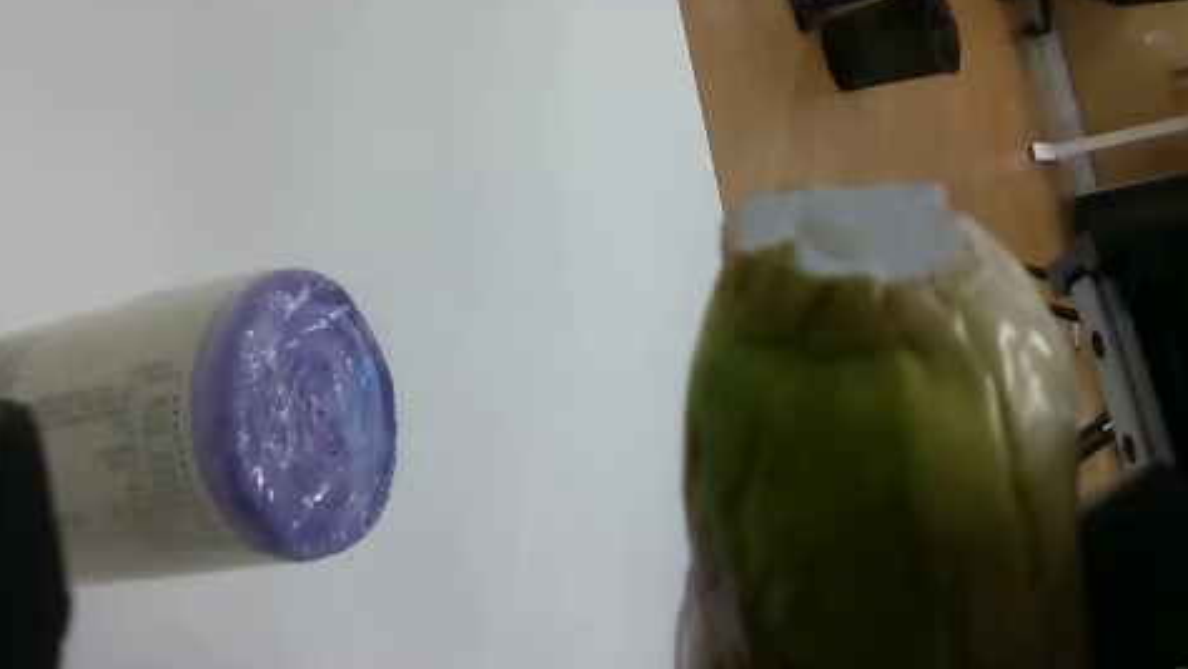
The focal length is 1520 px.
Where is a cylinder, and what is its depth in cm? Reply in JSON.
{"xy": [219, 424], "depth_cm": 32.0}
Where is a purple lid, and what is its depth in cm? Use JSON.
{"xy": [289, 374], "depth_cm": 33.5}
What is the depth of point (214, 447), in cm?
31.9
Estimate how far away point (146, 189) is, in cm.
47.8
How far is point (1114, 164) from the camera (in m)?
5.652
